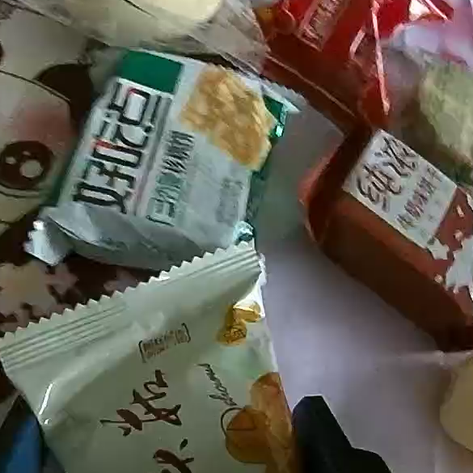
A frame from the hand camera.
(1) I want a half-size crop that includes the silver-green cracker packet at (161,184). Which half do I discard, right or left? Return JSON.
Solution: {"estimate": "right"}
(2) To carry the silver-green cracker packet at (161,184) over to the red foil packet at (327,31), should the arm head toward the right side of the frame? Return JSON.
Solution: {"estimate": "yes"}
